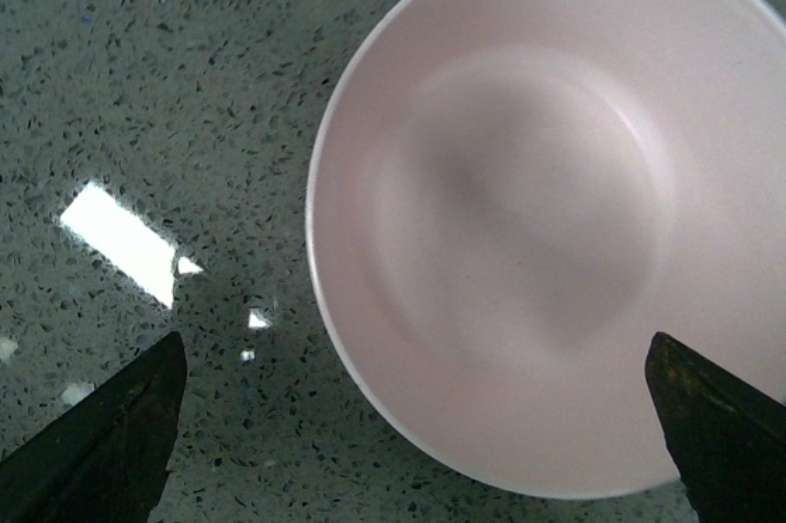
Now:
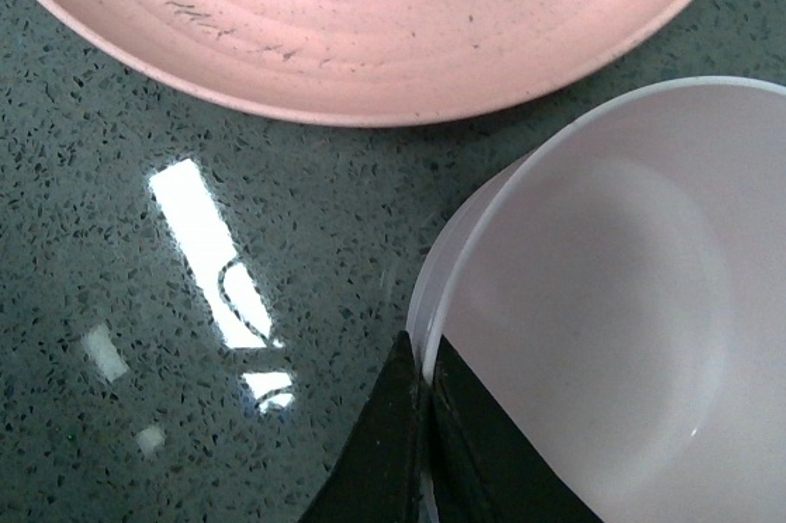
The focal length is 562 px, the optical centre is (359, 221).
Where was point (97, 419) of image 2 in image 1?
out of view
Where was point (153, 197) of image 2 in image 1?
out of view
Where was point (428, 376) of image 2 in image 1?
on the gripper
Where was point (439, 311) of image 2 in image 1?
moved
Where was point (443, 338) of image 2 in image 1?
on the gripper
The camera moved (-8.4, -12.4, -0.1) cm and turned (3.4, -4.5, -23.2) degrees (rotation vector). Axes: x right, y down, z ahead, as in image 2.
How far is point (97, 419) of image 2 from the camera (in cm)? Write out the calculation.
Match in image 1: out of view, so can't triangulate
Depth ≈ 15.1 cm
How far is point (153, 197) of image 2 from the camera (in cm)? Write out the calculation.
Match in image 1: out of view, so can't triangulate
Depth ≈ 15.5 cm
